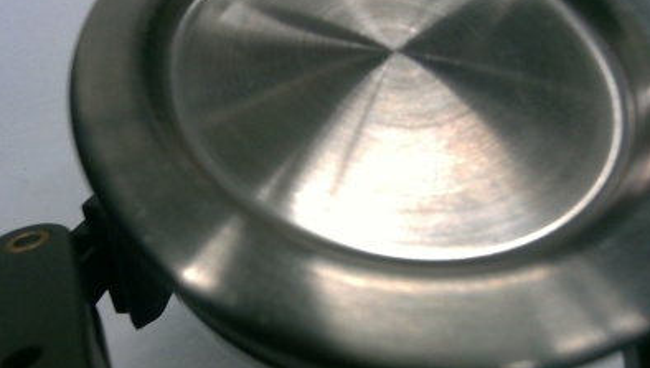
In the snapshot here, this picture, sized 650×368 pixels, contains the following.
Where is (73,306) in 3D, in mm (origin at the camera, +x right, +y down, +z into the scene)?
(-42, 20, 59)

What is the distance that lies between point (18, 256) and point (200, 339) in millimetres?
68

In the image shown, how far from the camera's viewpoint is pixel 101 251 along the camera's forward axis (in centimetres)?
7.8

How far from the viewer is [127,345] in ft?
0.392

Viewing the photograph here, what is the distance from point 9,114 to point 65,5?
0.265ft

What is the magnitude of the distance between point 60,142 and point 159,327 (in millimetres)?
96

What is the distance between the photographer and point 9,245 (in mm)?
72

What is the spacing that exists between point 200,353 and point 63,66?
15.9 centimetres

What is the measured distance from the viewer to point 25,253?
2.73 inches

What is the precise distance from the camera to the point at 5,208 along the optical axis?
0.139m

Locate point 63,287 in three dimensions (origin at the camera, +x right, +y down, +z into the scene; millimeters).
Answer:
(-46, 18, 62)

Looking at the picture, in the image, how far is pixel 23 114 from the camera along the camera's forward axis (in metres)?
0.163

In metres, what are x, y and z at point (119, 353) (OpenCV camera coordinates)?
(-0.069, 0.057, 0.118)

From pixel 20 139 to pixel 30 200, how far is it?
1.33 inches

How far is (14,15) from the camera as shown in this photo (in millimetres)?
197

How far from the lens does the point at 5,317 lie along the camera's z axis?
56mm

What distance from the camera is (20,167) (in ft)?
0.487
